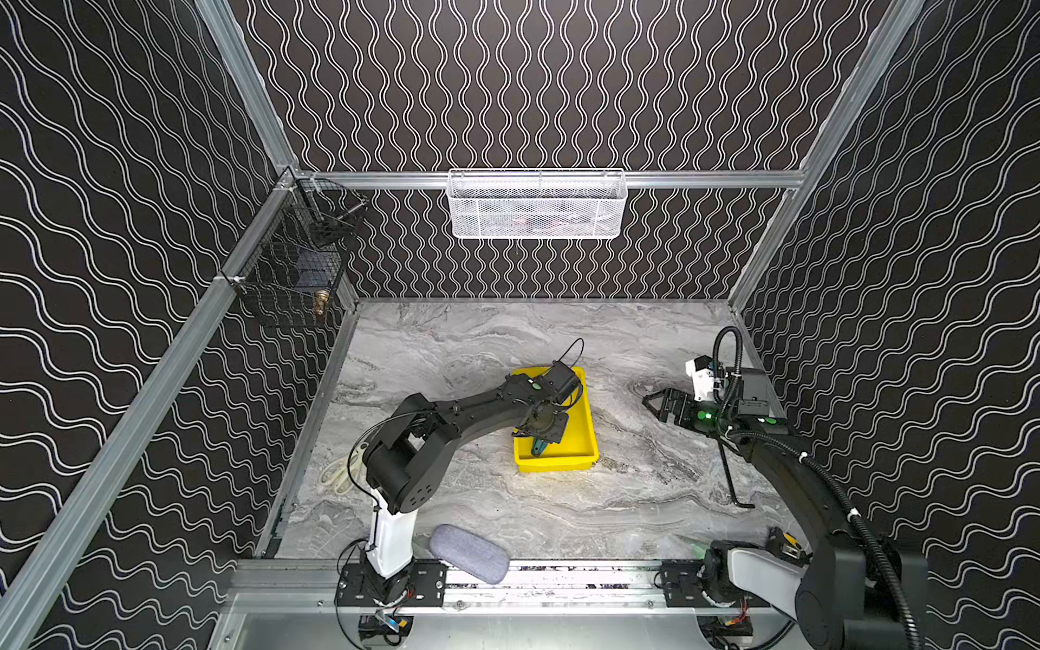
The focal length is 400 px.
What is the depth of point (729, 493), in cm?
86.9
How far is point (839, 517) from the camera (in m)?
0.452
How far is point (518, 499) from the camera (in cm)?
86.1
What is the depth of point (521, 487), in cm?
87.7
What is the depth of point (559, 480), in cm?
88.7
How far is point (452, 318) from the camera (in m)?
1.190
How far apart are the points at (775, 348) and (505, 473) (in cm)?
79.0
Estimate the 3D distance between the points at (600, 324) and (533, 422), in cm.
56.4
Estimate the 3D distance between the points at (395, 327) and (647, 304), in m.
0.755
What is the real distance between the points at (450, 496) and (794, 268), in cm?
98.8
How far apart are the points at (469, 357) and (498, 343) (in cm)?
9.4
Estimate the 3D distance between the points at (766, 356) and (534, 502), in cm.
77.4
